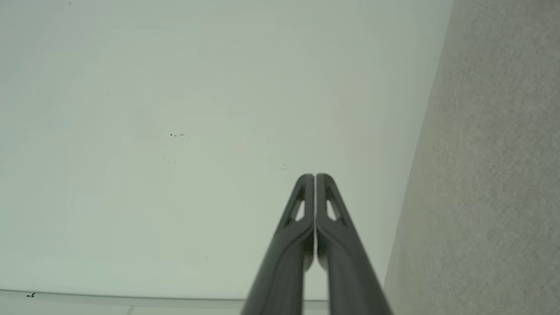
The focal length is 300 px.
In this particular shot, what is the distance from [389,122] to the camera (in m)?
0.623

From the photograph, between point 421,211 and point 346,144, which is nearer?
point 421,211

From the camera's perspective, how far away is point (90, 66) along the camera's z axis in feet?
2.124

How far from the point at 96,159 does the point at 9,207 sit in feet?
1.137

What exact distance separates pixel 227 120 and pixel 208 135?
2.63 inches

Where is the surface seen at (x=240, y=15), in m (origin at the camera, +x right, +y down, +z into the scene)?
(-0.071, -0.262, 0.551)

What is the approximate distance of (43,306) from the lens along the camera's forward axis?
92.5 cm

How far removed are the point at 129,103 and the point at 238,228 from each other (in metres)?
0.399

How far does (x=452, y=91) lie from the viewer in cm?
28.4

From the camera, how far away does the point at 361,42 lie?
1.778ft

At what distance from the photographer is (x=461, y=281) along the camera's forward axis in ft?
0.824

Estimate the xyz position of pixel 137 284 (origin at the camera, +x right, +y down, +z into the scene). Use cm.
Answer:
(-45.5, 40.9, 96.5)

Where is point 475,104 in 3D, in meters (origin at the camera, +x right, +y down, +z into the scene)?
(0.168, -0.046, 0.234)

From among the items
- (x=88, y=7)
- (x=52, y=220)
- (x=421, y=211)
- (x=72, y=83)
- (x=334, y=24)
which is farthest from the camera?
(x=52, y=220)

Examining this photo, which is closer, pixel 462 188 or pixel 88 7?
pixel 462 188

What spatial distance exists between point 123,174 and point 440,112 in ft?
2.344

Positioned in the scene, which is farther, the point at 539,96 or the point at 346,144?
the point at 346,144

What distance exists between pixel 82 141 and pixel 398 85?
71.9 centimetres

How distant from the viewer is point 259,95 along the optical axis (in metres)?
0.635

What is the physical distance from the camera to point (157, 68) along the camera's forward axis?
0.639 m

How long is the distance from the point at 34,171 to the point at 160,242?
1.163 feet

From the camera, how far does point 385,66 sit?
55.9cm

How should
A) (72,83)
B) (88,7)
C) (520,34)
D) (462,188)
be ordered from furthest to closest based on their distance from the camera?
1. (72,83)
2. (88,7)
3. (462,188)
4. (520,34)
